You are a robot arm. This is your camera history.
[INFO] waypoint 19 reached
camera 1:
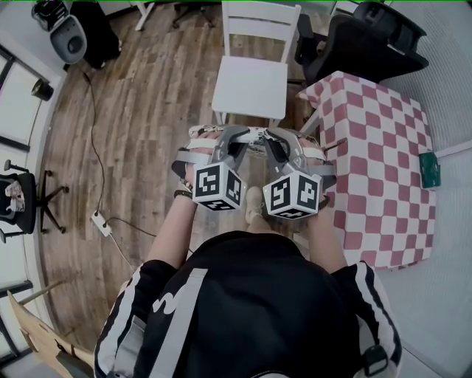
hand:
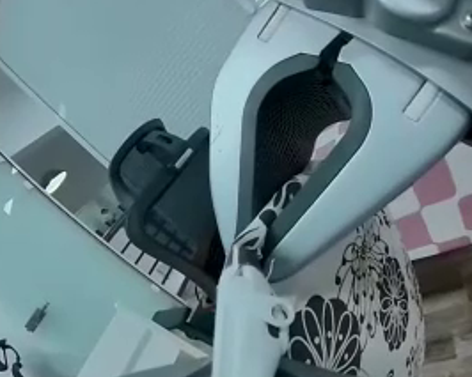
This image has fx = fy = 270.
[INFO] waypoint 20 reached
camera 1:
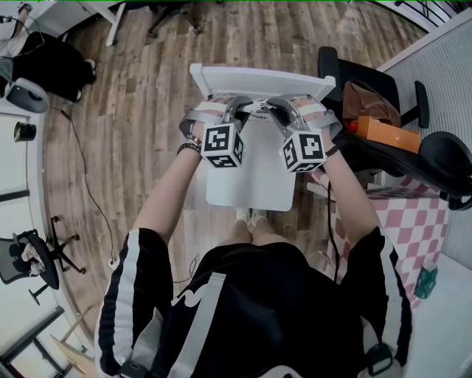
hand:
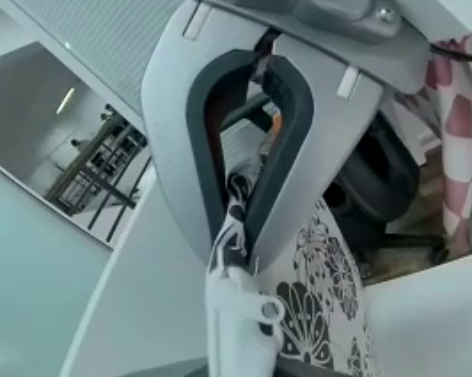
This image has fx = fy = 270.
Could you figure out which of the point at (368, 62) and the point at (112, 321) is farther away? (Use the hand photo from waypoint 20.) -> The point at (112, 321).
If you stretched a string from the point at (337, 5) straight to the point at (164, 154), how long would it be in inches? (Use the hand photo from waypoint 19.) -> 27.8 inches.
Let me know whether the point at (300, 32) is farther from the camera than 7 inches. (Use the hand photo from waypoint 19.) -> No.
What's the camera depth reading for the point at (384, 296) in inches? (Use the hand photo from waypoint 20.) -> 15.3 inches.
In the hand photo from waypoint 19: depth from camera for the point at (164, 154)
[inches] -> 29.5 inches.
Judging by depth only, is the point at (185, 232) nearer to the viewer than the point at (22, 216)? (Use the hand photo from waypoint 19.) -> Yes.
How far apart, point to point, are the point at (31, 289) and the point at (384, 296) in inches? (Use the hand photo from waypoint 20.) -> 60.7 inches.
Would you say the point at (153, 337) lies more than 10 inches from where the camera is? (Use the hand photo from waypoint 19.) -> Yes.
